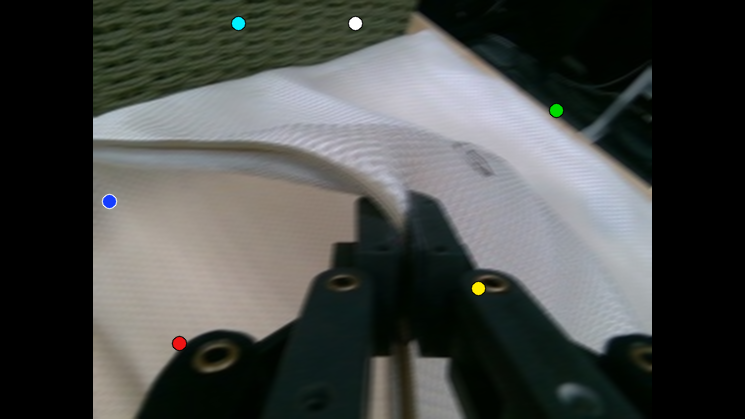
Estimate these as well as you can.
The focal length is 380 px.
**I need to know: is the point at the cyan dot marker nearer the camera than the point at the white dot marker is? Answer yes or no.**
Yes

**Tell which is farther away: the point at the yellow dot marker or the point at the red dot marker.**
point at the red dot marker

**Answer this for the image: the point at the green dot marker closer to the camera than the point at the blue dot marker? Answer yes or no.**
No

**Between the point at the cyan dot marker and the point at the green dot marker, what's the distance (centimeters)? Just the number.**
163.7

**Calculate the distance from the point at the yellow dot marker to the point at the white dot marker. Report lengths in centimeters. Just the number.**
33.7

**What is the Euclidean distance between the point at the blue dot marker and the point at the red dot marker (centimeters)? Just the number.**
10.2

